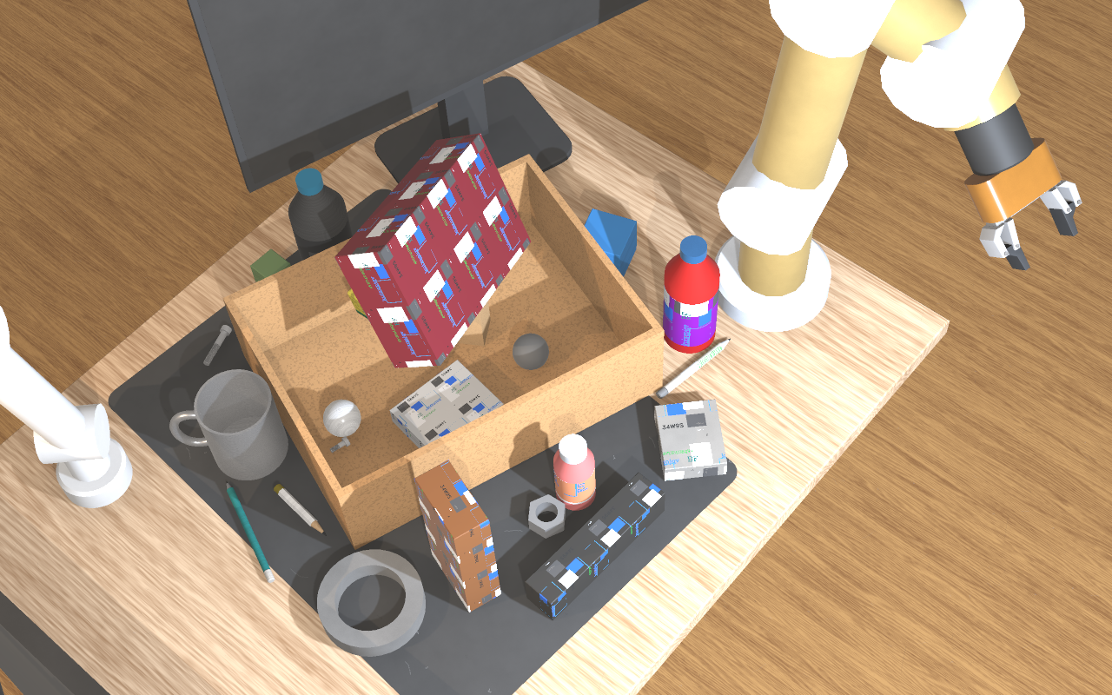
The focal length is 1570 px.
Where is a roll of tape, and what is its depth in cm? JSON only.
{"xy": [386, 634], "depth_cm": 164.3}
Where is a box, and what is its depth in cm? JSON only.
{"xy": [459, 535], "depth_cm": 153.7}
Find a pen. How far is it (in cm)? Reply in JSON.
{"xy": [250, 533], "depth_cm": 173.3}
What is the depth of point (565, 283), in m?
1.91
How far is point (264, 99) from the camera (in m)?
1.76
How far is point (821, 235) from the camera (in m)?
3.05
